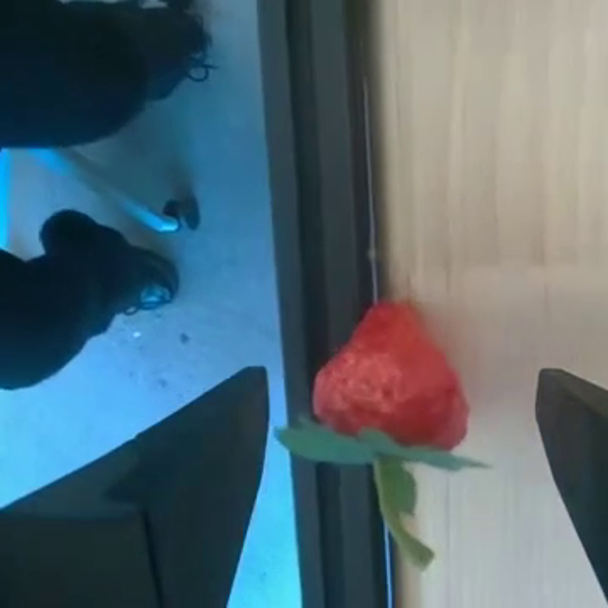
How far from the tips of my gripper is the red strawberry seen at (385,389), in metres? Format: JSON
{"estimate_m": 0.008}
